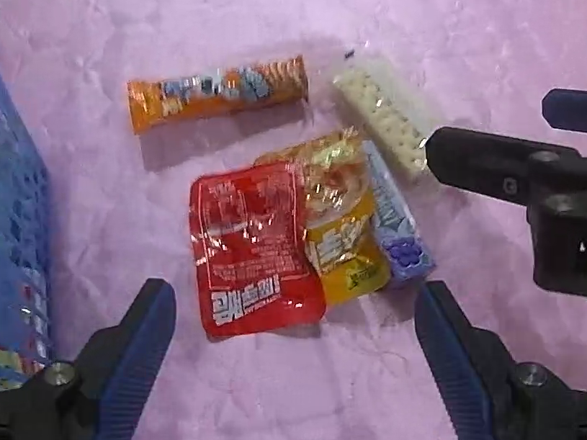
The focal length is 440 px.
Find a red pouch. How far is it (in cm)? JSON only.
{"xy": [258, 282], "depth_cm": 20.7}
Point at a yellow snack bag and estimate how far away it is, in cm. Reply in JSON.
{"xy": [342, 250], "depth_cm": 20.7}
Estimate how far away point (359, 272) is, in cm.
20.3
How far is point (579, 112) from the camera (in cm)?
16.6
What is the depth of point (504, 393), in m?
0.069
